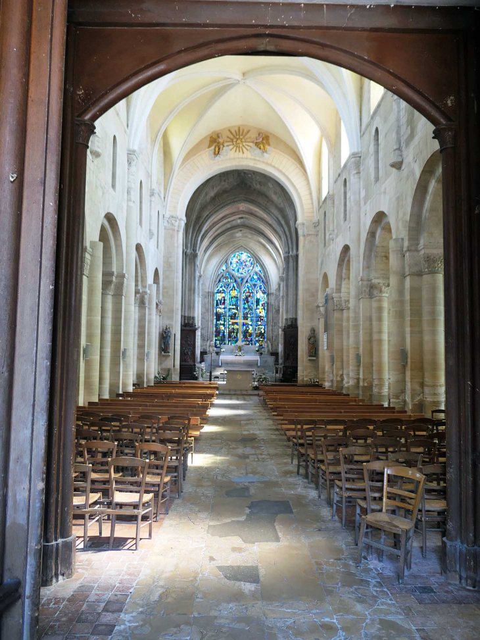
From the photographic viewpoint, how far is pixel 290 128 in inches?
989

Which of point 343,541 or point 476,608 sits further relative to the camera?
point 343,541

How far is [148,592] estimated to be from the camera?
425 cm

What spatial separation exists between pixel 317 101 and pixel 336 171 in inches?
121

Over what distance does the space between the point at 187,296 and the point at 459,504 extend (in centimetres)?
3272

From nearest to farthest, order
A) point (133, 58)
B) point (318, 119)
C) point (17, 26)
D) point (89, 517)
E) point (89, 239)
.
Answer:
point (17, 26)
point (133, 58)
point (89, 517)
point (89, 239)
point (318, 119)

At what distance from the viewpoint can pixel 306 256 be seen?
28.3 m

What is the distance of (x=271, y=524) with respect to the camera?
6.05 meters

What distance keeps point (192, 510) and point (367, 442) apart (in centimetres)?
390

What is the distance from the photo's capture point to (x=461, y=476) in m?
4.78

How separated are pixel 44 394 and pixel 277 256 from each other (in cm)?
4441

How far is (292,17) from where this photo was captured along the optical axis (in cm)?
505

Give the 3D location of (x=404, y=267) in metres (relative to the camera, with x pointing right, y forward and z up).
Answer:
(4.19, 13.31, 1.34)

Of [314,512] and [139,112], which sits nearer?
[314,512]

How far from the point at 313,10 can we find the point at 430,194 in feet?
27.1

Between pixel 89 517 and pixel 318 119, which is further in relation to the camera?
pixel 318 119

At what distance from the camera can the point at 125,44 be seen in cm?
507

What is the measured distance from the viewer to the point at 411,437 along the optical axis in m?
8.36

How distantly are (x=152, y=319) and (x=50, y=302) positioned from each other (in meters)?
20.7

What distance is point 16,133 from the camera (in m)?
2.44

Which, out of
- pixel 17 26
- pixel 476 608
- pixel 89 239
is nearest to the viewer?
pixel 17 26

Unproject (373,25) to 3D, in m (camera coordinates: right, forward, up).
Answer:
(1.30, 5.09, 2.86)

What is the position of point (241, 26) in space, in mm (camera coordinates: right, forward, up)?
(16, 5098, 2858)
